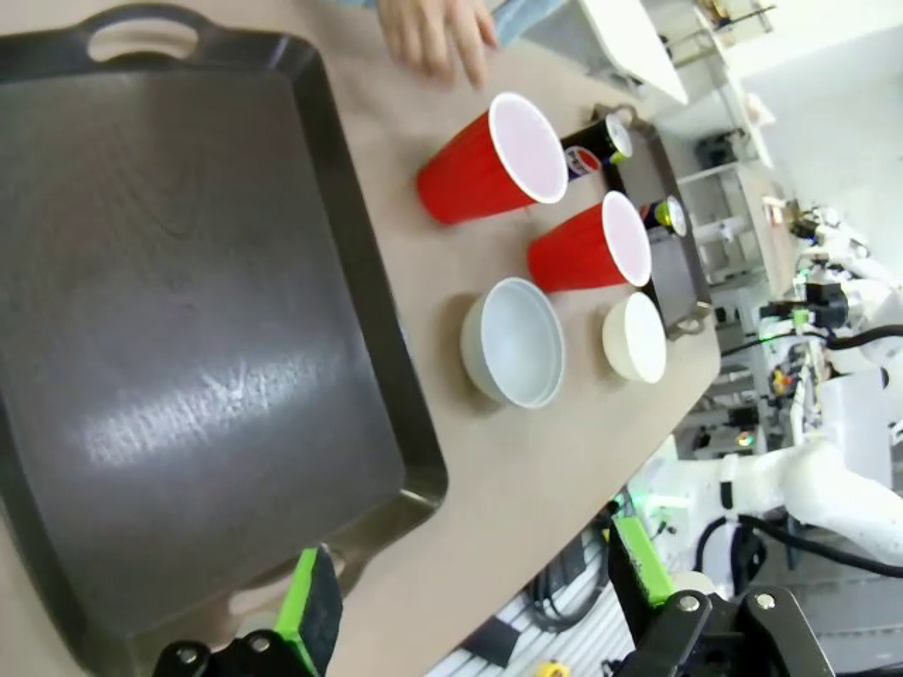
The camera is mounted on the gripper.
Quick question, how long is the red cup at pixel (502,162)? 4.9 inches
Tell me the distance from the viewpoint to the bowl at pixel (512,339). 18.5 inches
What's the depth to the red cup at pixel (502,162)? 14.2 inches
